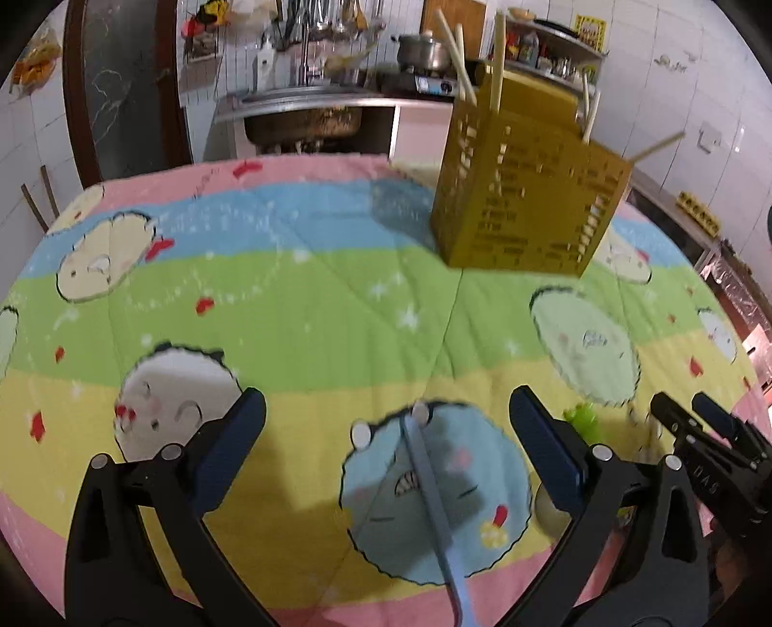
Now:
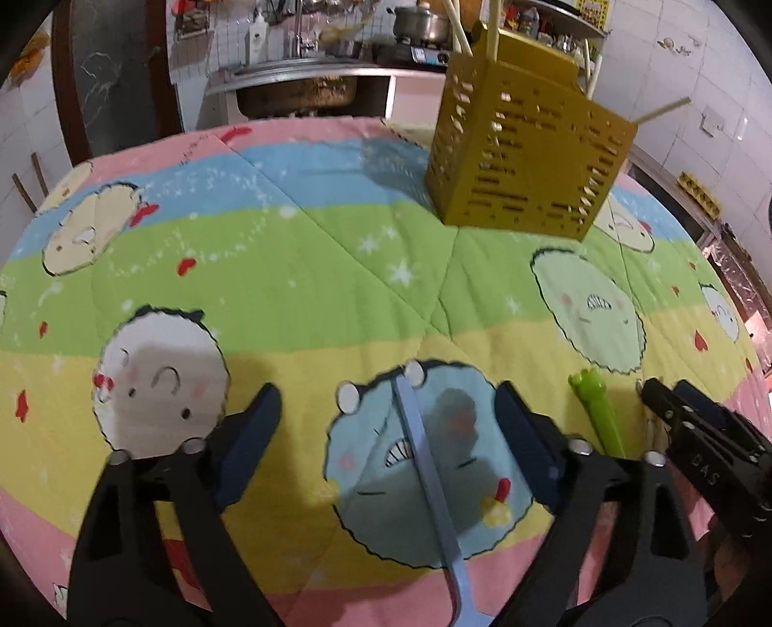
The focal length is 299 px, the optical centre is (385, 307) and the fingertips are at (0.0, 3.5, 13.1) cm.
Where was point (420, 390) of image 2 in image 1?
[426, 428]
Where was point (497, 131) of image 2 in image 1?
[499, 180]
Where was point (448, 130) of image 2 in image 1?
[452, 175]
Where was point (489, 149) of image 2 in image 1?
[491, 196]
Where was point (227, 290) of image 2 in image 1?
[246, 332]
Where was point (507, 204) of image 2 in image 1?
[508, 247]
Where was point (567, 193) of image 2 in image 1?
[566, 233]
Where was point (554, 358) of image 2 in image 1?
[550, 395]
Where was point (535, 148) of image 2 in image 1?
[535, 192]
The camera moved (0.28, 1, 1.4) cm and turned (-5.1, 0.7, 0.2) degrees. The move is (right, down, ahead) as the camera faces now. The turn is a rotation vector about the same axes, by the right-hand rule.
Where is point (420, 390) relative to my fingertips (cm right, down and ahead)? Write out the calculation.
In image 1: (426, 428)
Lens distortion: small
With the camera's turn undone = (426, 428) rotated by (5.1, -0.7, -0.2) degrees = (421, 398)
Parallax in y = 398 - 390 = 8 px, too small to triangulate
Depth ≈ 13.3 cm
Right of the camera = (x - centre x) · depth / focal length = (420 - 385) · 13.3 / 299 = 1.6 cm
Down from the camera = (y - centre y) · depth / focal length = (390 - 307) · 13.3 / 299 = 3.7 cm
Offset = (right, down, depth) - fingertips = (1.6, 3.7, 13.3) - (0.0, 3.5, 13.1) = (1.6, 0.2, 0.2) cm
Would the fingertips close on that exact spot? yes
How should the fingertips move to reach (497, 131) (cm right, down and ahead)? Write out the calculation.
In image 1: (499, 180)
Lens distortion: too large to triangulate
Depth ≈ 15.7 cm
Right of the camera ≈ 7.1 cm
Down from the camera ≈ -11.2 cm
Offset = (right, down, depth) - fingertips = (7.1, -11.2, 15.7) - (0.0, 3.5, 13.1) = (7.1, -14.7, 2.6) cm
Would the fingertips close on that exact spot? no
